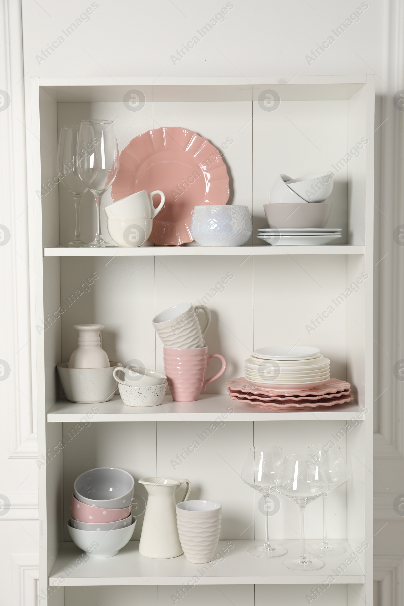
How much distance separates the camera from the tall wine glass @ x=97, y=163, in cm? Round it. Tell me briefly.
The tall wine glass @ x=97, y=163 is at a depth of 160 cm.

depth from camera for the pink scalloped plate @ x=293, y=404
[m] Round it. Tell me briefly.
The pink scalloped plate @ x=293, y=404 sits 1.61 m from the camera.

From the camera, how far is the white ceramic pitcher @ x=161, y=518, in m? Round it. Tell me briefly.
In this image, the depth of the white ceramic pitcher @ x=161, y=518 is roughly 1.68 m.

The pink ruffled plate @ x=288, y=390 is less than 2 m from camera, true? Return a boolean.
true

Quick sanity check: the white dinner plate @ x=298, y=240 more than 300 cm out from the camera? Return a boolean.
false

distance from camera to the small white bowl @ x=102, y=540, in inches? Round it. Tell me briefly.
The range from the camera to the small white bowl @ x=102, y=540 is 65 in.

